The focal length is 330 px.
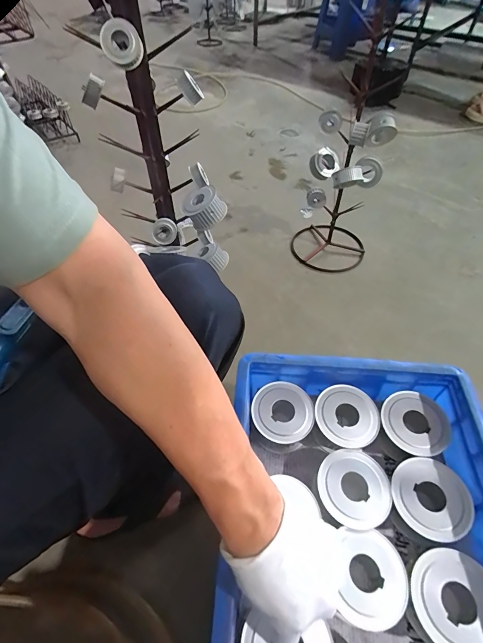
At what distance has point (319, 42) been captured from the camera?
75.70 inches

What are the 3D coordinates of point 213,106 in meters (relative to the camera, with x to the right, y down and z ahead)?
(-0.145, -1.099, 1.624)

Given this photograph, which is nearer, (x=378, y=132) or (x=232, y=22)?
(x=378, y=132)

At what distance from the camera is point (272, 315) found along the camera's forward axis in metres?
0.884

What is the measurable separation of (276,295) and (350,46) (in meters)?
1.805

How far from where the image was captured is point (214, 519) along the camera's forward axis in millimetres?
272

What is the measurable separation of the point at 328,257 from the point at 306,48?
1821 mm

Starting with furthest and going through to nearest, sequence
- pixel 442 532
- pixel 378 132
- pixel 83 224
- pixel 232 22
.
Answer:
1. pixel 232 22
2. pixel 378 132
3. pixel 442 532
4. pixel 83 224

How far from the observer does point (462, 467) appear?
0.407 metres

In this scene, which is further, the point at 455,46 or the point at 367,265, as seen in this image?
the point at 455,46

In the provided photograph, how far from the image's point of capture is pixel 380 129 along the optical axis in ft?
2.269

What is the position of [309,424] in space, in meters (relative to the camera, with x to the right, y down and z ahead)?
(0.091, 0.137, 0.449)

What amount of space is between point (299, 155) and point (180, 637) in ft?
4.966

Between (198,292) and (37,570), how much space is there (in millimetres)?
560

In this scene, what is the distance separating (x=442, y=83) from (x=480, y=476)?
190.5 cm

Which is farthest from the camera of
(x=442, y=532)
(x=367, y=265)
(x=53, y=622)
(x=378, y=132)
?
(x=367, y=265)

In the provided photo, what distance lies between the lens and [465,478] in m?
0.400

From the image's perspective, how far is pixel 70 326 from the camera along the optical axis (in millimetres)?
240

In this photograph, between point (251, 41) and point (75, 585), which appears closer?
point (75, 585)

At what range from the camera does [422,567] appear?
1.168 ft

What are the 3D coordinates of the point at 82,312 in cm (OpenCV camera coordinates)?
(-11.3, -0.7, 23.3)

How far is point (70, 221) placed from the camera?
0.688 feet

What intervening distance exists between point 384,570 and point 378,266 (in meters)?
0.743
